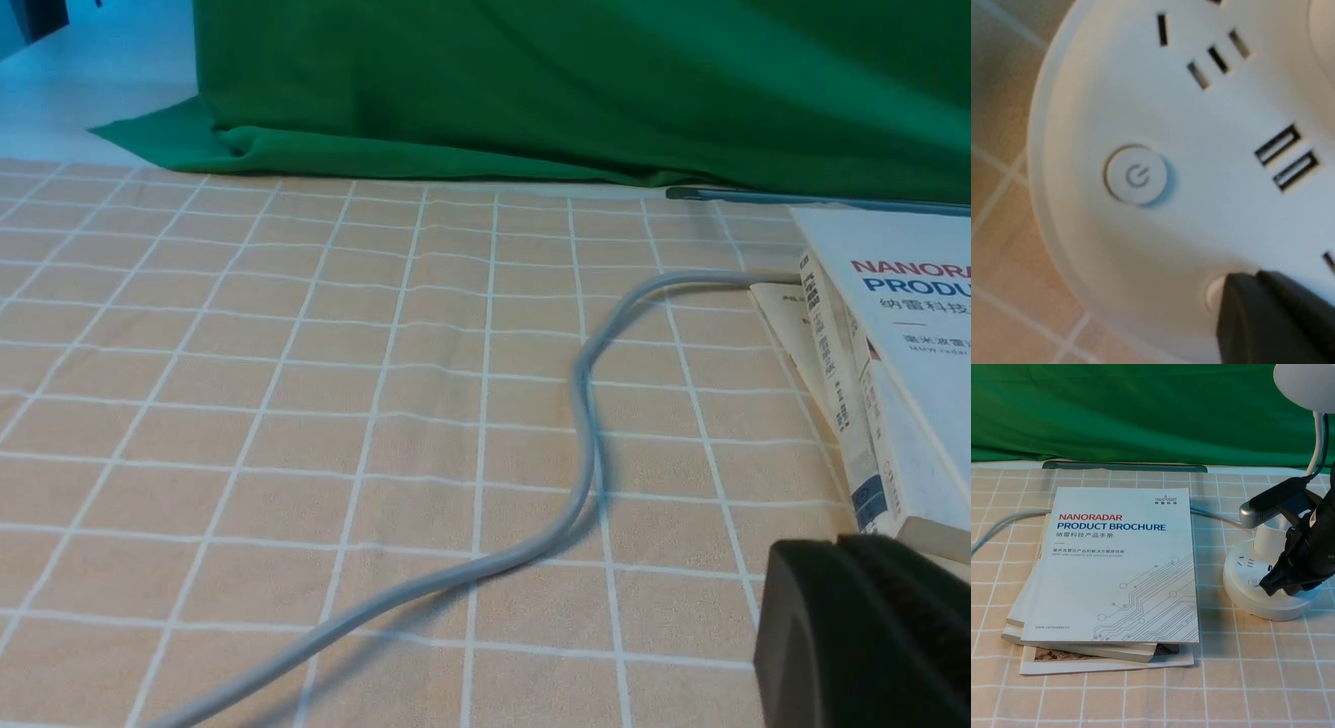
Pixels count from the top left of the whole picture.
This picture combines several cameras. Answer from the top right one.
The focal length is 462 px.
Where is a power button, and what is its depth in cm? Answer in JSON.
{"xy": [1136, 174], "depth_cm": 11.2}
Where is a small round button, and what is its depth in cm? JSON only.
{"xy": [1212, 293], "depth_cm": 12.1}
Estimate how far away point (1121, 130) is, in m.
0.111
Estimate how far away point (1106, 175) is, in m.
0.111
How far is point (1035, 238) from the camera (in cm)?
14.7
